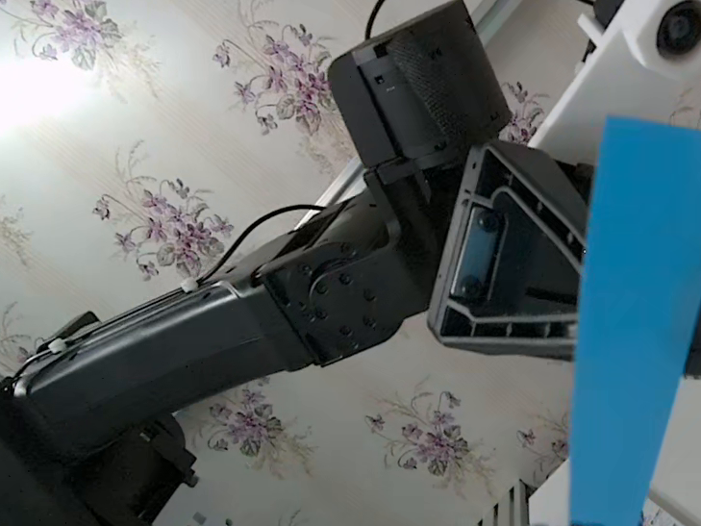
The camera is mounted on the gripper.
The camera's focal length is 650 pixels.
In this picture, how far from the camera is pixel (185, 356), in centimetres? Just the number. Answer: 39.3
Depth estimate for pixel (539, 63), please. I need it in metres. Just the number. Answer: 0.656
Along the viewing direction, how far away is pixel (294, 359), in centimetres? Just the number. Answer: 36.8
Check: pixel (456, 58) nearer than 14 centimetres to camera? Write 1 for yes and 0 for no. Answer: 0
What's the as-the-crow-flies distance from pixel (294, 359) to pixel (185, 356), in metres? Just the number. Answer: 0.062
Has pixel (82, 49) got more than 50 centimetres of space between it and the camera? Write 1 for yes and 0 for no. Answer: 1
